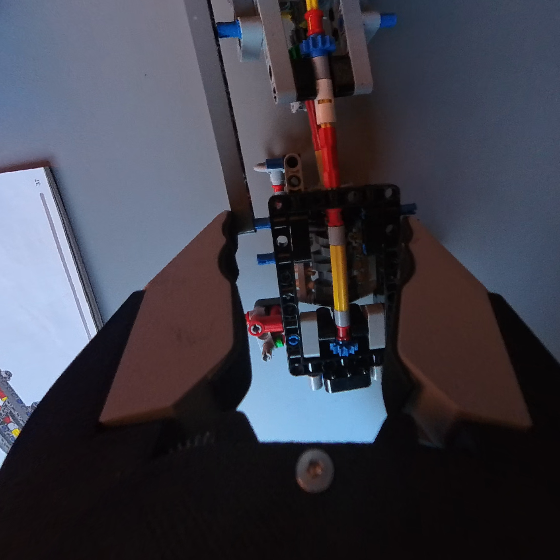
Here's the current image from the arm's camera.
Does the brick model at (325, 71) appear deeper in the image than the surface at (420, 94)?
no

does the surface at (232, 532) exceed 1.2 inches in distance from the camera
yes

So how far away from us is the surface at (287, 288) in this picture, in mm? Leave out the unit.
147

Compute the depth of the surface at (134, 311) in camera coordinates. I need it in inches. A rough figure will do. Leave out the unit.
4

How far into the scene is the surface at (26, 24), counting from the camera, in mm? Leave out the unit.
169

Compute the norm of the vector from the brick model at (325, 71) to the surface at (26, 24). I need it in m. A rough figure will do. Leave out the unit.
0.16

